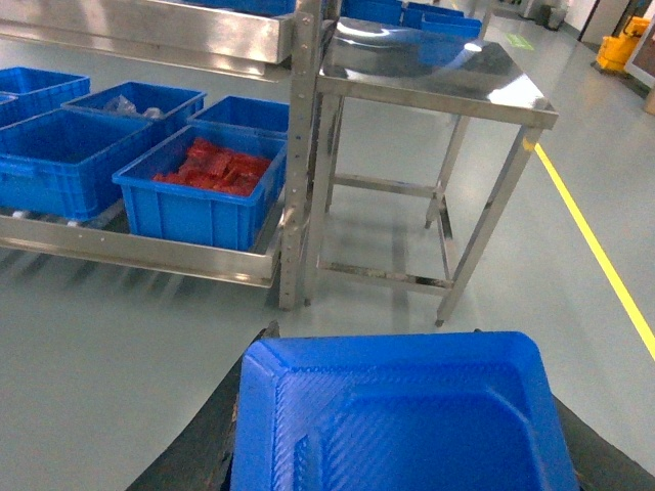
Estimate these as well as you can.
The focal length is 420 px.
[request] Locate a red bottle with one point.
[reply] I can't see the red bottle here.
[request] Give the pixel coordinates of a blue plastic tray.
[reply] (399, 419)
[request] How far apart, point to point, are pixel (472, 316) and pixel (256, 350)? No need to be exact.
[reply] roughly 1.5 m
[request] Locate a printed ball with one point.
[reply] I can't find the printed ball in this picture.
